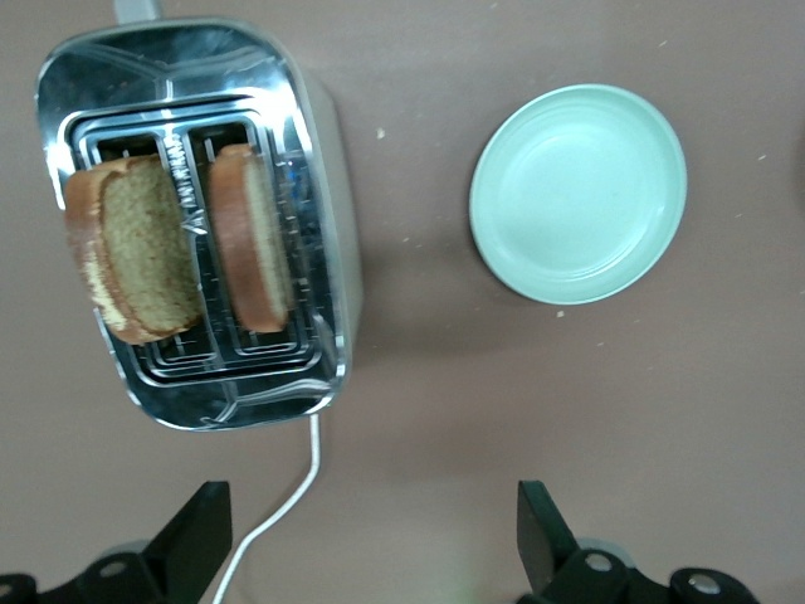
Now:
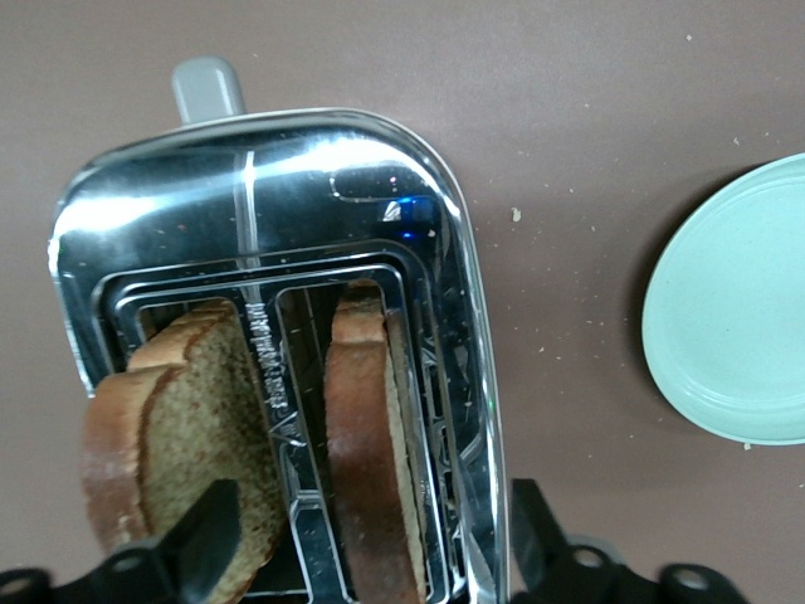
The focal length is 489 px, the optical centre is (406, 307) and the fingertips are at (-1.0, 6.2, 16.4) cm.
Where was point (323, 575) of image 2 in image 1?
[223, 333]
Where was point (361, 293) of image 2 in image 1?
[239, 140]
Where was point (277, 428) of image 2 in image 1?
[187, 221]
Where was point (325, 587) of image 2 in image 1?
[224, 342]
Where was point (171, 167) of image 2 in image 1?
[114, 47]
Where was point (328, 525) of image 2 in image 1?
[224, 294]
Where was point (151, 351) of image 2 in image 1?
[105, 165]
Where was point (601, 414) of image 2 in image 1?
[453, 291]
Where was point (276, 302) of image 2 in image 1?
[184, 137]
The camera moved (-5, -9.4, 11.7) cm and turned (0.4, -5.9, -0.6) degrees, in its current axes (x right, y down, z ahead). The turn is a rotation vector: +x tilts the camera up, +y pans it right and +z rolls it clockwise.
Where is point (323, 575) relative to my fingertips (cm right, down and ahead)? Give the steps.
Same point in image 1: (223, 333)
Lens distortion: small
Corrected for the turn = (223, 333) rotated by (-0.4, 5.9, 0.6) degrees = (278, 334)
Shift in y = 334 - 575 = -241 px
Pixels from centre = 334 - 307 = 27 px
Depth = (focal length * move down - pixels from centre * move ahead) / shift = (489 * (-9.4) - 27 * 11.7) / (-241) = (-4596.6 - 315.9) / (-241) = -4912.5 / (-241) = 20.4 cm
Right of the camera = (x - centre x) * depth / focal length = (323 - 406) * 20.4 / 489 = -3.5 cm
Down from the camera = (y - centre y) * depth / focal length = (575 - 307) * 20.4 / 489 = 11.2 cm
From the fingertips = (right, down, depth) - fingertips = (-3.5, 11.2, 20.4) - (-1.0, 6.2, 16.4) = (-2.5, 5.0, 4.0) cm
Between the fingers? no
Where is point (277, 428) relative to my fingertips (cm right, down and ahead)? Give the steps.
Same point in image 1: (187, 221)
Lens distortion: small
Corrected for the turn = (187, 221) rotated by (-0.4, 5.9, 0.6) degrees = (246, 226)
Shift in y = 226 - 428 = -202 px
Pixels from centre = 226 - 307 = -81 px
Depth = (focal length * move down - pixels from centre * move ahead) / shift = (489 * (-9.4) - (-81) * 11.7) / (-202) = (-4596.6 - (-947.7)) / (-202) = -3648.9 / (-202) = 18.1 cm
Right of the camera = (x - centre x) * depth / focal length = (277 - 406) * 18.1 / 489 = -4.8 cm
Down from the camera = (y - centre y) * depth / focal length = (428 - 307) * 18.1 / 489 = 4.5 cm
From the fingertips = (right, down, depth) - fingertips = (-4.8, 4.5, 18.1) - (-1.0, 6.2, 16.4) = (-3.8, -1.7, 1.7) cm
Between the fingers? no
